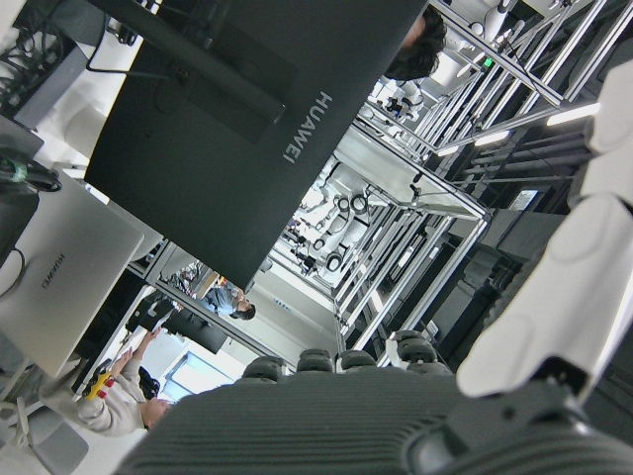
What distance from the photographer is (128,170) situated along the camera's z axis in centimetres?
70.7

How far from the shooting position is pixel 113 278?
806mm

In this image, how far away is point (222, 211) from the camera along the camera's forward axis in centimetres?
69.5

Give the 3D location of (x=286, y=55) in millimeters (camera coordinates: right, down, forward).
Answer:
(-44, -255, 634)

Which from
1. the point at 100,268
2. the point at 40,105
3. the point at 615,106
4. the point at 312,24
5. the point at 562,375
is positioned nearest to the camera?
the point at 562,375

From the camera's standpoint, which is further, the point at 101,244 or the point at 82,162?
the point at 82,162

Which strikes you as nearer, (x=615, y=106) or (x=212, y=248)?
(x=615, y=106)

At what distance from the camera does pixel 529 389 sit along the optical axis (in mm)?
101

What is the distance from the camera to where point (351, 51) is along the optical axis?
0.624 metres

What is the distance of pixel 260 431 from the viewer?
11.1cm

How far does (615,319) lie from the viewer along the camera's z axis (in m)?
0.104

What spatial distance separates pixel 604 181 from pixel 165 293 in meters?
2.253

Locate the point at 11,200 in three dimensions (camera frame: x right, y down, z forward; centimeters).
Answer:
(-47.1, -6.2, 70.1)

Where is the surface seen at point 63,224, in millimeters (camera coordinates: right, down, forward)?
(-461, -30, 830)

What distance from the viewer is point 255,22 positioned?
63.3 centimetres

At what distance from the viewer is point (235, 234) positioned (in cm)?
70.0

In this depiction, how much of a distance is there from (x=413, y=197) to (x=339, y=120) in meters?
1.670

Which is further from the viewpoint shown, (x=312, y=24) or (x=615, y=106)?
(x=312, y=24)

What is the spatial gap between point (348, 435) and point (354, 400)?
0.047 ft

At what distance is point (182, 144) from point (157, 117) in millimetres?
54

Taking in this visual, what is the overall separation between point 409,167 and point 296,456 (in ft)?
7.145

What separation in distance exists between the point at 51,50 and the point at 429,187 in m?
1.883

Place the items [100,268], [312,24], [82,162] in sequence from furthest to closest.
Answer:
1. [82,162]
2. [100,268]
3. [312,24]
